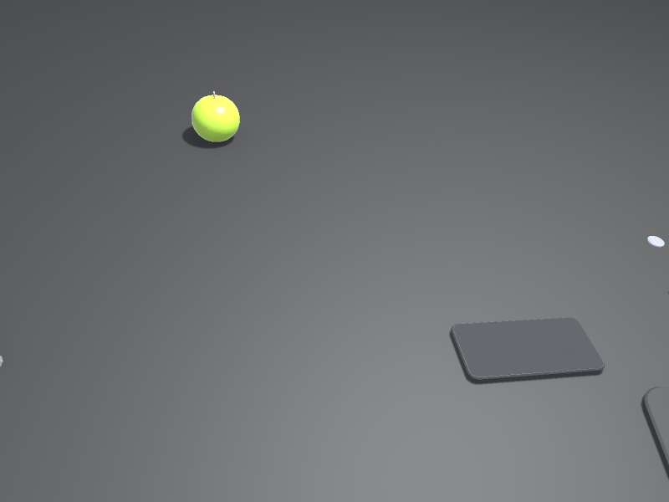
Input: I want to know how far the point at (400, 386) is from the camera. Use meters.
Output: Roughly 0.552 meters.
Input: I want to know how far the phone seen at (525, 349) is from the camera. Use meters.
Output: Roughly 0.590 meters.
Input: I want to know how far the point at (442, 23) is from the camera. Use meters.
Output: Roughly 1.357 meters.
